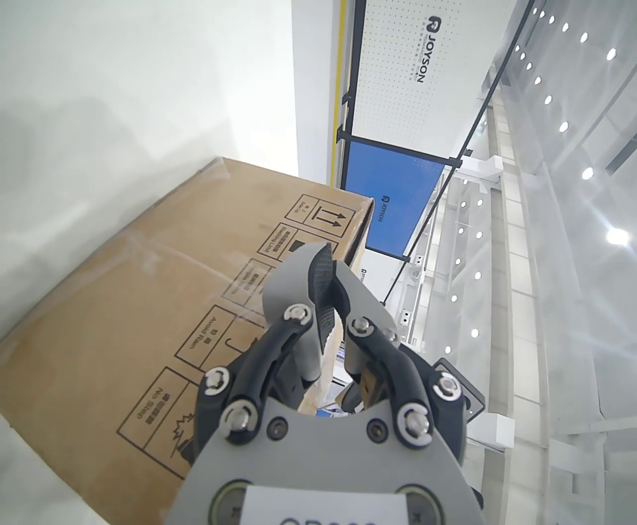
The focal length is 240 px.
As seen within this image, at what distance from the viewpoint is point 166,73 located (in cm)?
15.4

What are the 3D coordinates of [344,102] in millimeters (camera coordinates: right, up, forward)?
(166, 1412, 2049)

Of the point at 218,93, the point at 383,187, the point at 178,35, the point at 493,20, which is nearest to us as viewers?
the point at 178,35

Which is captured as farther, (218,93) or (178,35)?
(218,93)

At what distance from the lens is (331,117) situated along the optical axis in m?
1.934

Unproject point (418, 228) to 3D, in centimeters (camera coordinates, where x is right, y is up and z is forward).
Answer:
(106.6, 38.4, 269.9)

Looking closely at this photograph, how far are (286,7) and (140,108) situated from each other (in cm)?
19.7

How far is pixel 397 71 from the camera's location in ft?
5.648

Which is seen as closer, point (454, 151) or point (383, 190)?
point (454, 151)

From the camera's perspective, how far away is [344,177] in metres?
2.628

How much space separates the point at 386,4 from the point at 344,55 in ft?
1.333

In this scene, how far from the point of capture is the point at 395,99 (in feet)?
6.122

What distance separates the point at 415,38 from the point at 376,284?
296.2 centimetres

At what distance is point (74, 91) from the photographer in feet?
0.367

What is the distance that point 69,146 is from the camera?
0.390 feet

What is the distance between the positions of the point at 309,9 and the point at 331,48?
15.22 inches

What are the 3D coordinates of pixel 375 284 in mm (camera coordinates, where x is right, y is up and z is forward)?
(813, -343, 3817)

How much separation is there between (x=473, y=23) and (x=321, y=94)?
1045 millimetres

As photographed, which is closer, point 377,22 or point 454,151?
point 377,22

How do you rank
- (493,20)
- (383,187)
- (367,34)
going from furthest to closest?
(383,187), (367,34), (493,20)

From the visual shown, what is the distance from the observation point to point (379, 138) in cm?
215.1

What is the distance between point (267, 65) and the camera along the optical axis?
237 millimetres

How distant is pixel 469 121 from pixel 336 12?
3.916ft
